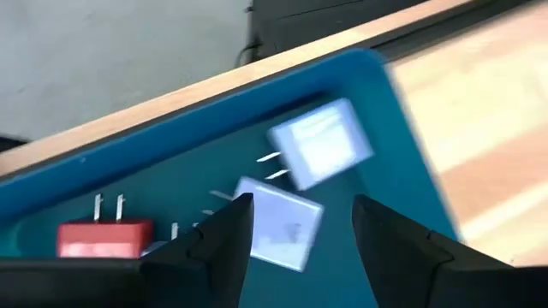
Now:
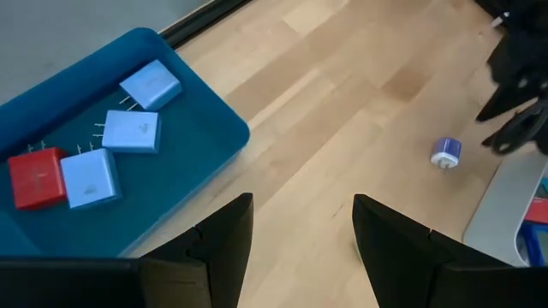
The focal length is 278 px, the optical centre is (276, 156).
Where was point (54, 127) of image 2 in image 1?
[143, 167]
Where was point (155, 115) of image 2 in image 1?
[316, 209]
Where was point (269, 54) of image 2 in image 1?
[502, 128]
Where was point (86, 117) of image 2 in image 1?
[195, 161]
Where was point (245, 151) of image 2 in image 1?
hidden
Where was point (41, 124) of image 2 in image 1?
[126, 166]
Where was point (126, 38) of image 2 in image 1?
[331, 65]
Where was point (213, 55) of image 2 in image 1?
[419, 104]
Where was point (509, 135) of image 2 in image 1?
out of view
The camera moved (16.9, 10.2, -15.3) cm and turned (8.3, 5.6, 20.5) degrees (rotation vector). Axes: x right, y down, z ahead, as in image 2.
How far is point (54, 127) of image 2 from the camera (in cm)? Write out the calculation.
Same point in image 1: (143, 167)
Lens distortion: small
Without the rotation = (143, 167) rotated by (-8.3, -5.6, -20.5) degrees = (125, 264)
Disparity in y = 264 - 127 = 137 px
Pixels from centre = 264 - 156 = 108 px
Depth = (focal length * move down - pixels from centre * move ahead) / disparity = (278 * 10.2 - 108 * (-15.3)) / 137 = (2835.6 - (-1652.4)) / 137 = 4488 / 137 = 32.8 cm
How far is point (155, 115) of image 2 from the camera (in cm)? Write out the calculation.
Same point in image 1: (316, 209)
Lens distortion: small
Without the rotation = (316, 209) rotated by (-8.3, -5.6, -20.5) degrees = (314, 237)
Disparity in x = 314 - 155 = 159 px
Pixels from centre = 314 - 276 = 38 px
Depth = (focal length * move right - pixels from centre * move ahead) / disparity = (278 * 16.9 - 38 * (-15.3)) / 159 = (4698.2 - (-581.4)) / 159 = 5279.6 / 159 = 33.2 cm
